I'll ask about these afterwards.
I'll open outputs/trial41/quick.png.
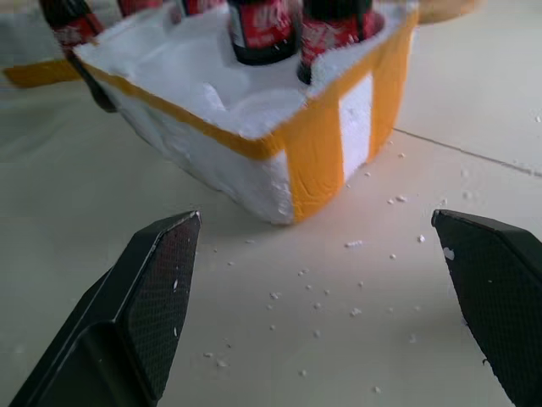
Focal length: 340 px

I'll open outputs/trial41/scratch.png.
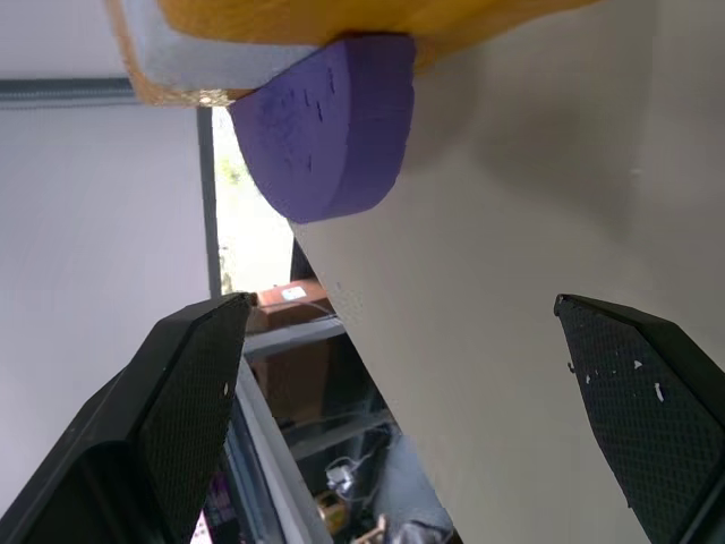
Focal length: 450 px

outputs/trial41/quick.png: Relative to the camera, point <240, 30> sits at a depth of 265 mm.
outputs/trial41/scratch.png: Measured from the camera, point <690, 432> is 62 mm away.
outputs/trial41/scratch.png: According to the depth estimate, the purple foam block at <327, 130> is 126 mm from the camera.
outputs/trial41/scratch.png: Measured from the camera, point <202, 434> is 73 mm away.
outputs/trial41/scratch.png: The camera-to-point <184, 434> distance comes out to 68 mm.
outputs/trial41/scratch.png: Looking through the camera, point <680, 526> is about 64 mm away.
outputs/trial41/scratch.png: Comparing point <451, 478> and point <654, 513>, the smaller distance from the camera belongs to point <654, 513>.
